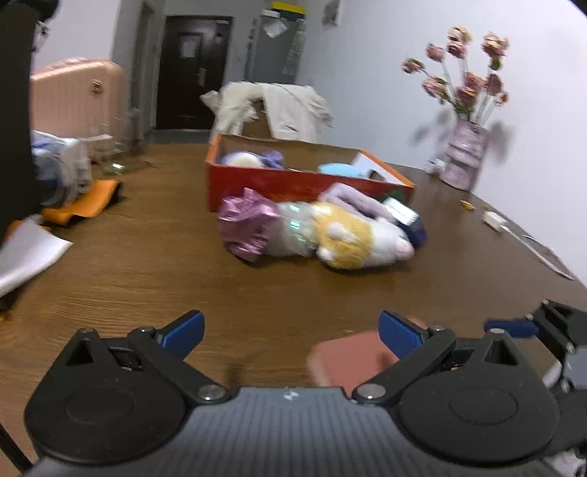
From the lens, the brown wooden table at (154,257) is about 27.0 centimetres away.
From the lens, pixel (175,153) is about 59.1 centimetres away.
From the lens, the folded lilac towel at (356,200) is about 34.8 centimetres away.
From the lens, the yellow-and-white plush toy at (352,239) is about 27.9 centimetres away.
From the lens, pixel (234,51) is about 365.0 centimetres away.
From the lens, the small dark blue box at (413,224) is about 34.1 centimetres away.
